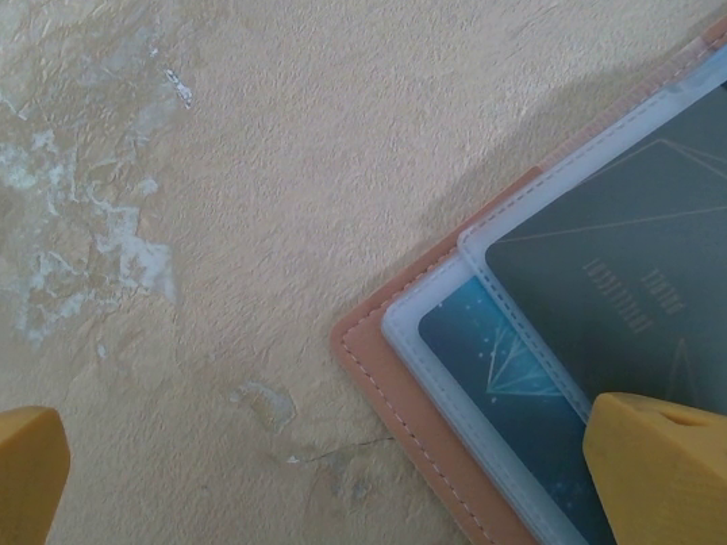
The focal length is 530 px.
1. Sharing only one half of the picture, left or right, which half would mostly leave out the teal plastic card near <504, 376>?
left
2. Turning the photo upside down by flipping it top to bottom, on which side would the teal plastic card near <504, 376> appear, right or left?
right
